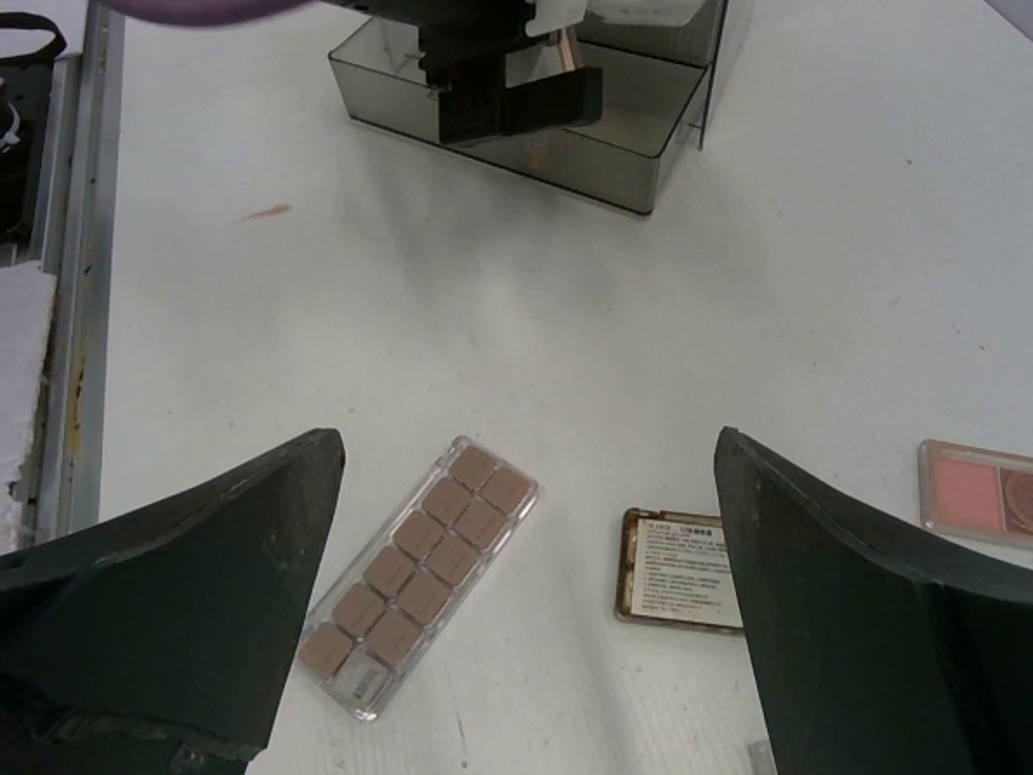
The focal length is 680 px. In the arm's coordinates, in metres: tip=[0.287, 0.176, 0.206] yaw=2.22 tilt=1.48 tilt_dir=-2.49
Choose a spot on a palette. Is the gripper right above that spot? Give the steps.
Palette: at (375, 622)
Where the gripper would land: (541, 645)
Offset right in the picture ≈ -0.075 m
Offset up in the picture ≈ 0.008 m
Picture right, in the arm's axes = (cos(yaw), sin(yaw)) = (cos(2.22), sin(2.22)) = (-0.605, 0.797)
Picture up, in the arm's axes = (-sin(yaw), cos(yaw)) = (-0.797, -0.605)
Move = offset right × picture right + offset up × picture up = -0.075 × (-0.605, 0.797) + 0.008 × (-0.797, -0.605) = (0.039, -0.065) m
Target = tip + move = (0.287, 0.176) + (0.039, -0.065) = (0.326, 0.111) m
Length of the move = √(0.039² + (-0.065)²) = 0.076 m
Lined up (within 0.02 m)? 0.076 ≥ 0.02, so no
